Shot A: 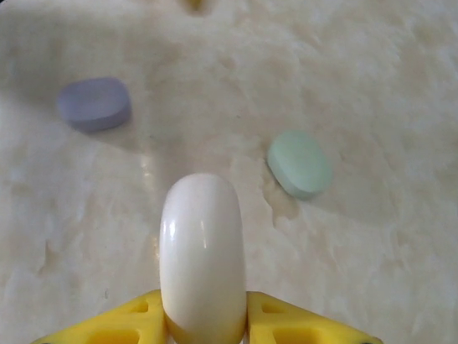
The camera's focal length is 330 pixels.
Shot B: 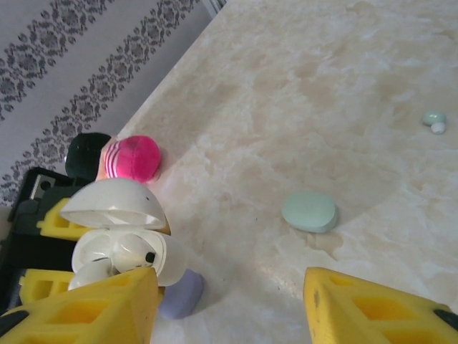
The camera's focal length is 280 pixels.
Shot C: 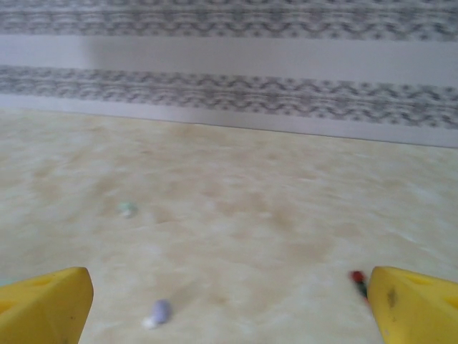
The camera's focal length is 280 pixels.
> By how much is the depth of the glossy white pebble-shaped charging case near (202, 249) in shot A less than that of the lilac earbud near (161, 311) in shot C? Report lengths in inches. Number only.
8.2
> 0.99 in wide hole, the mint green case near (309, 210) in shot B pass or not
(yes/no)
no
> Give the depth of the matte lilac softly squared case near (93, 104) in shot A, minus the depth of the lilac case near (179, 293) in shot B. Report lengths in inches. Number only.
-2.2
